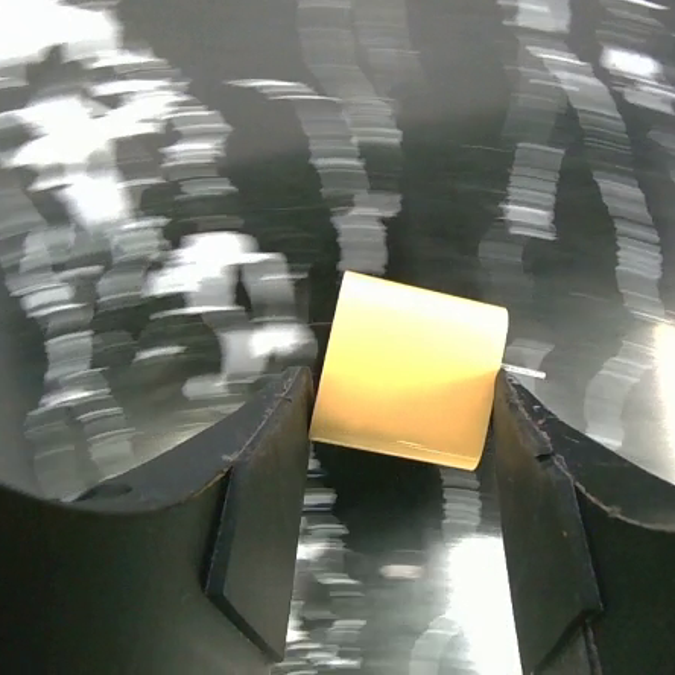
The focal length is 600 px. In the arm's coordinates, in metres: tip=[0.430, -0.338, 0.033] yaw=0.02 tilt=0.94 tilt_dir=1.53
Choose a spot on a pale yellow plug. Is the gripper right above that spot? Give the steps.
Pale yellow plug: pixel (409, 365)
Where the gripper would land: (403, 392)
Gap right in the picture ≈ 0.001 m
Gap up in the picture ≈ 0.006 m
Picture right, in the arm's axes = (cos(yaw), sin(yaw)) = (cos(0.02), sin(0.02)) = (1.000, 0.020)
Picture up, in the arm's axes = (-sin(yaw), cos(yaw)) = (-0.020, 1.000)
Move = gap right · picture right + gap up · picture up = 0.001 · (1.000, 0.020) + 0.006 · (-0.020, 1.000) = (0.001, 0.006) m
Target = tip + move = (0.430, -0.338) + (0.001, 0.006) = (0.431, -0.332) m
Length of the move = √(0.001² + 0.006²) = 0.006 m
Lined up (within 0.02 m)? 0.006 < 0.02, so yes
